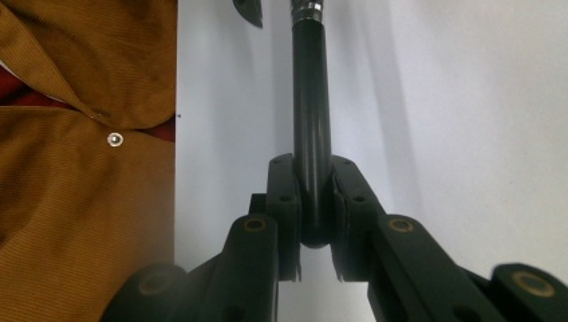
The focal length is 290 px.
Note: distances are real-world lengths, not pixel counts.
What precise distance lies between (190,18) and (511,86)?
18.7 centimetres

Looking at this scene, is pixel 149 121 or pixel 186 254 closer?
pixel 186 254

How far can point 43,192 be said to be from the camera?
7.72 inches

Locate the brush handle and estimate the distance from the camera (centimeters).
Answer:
(310, 121), 8.9 centimeters

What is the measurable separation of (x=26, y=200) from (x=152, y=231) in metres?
0.08

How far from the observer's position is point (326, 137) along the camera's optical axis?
0.294ft

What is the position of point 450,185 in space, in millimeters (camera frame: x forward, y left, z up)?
(149, -86, -13)

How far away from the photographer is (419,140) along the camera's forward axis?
6.05 inches

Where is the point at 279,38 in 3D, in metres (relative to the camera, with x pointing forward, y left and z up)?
(0.173, 0.002, 0.072)

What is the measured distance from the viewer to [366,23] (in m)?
0.17

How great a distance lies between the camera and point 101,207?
0.676 feet

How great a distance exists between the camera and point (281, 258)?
74mm

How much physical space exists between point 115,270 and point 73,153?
88mm

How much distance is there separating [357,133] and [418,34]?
2.56 inches

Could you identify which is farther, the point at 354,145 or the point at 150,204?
the point at 150,204

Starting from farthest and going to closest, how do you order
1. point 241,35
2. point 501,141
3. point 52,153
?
point 52,153 → point 241,35 → point 501,141

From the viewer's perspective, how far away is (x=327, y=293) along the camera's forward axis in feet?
0.50

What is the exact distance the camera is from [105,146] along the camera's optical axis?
0.22 metres
